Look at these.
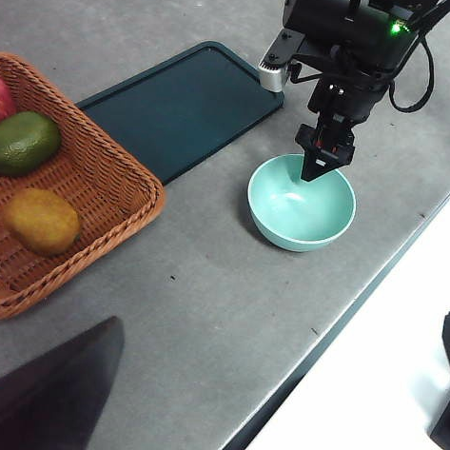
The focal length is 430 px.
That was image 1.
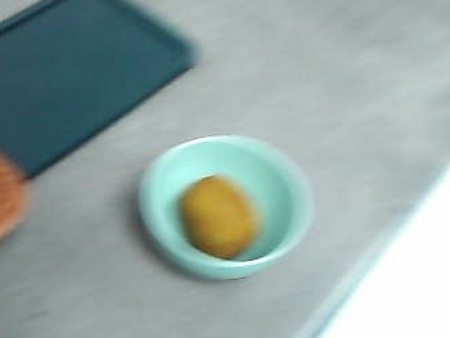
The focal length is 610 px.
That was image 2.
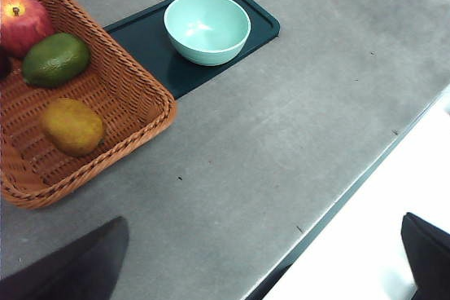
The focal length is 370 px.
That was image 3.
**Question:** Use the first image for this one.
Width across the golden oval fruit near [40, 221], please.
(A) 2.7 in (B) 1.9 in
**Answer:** (A) 2.7 in

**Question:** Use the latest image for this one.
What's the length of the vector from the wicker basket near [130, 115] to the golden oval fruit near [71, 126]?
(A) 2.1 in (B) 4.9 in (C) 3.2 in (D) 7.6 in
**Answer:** (C) 3.2 in

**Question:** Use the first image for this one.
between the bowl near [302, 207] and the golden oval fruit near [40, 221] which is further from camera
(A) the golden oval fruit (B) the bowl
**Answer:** (B) the bowl

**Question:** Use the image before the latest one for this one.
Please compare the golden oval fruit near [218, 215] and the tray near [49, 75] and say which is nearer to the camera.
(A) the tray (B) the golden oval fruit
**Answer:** (B) the golden oval fruit

